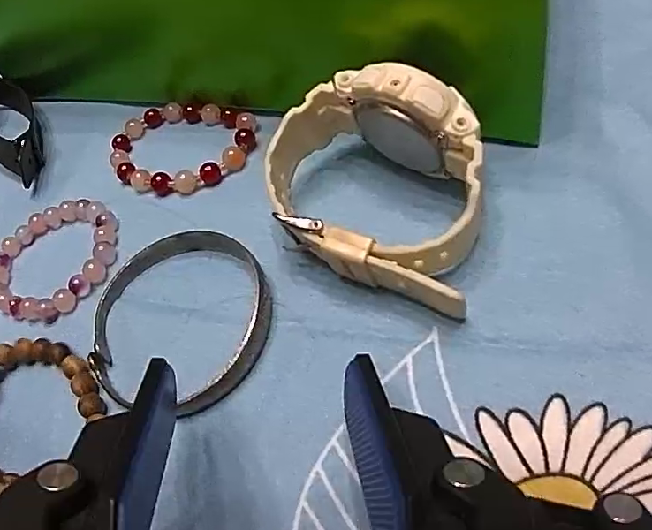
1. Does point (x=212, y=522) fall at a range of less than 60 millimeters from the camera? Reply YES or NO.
NO.
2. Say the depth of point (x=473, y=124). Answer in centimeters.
14.2 centimeters.
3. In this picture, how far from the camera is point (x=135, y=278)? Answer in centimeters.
17.5 centimeters.
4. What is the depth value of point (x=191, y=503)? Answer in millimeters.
129 millimeters.
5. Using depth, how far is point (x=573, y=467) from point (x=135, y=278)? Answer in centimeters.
14.5 centimeters.
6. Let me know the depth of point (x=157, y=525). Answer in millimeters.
127 millimeters.
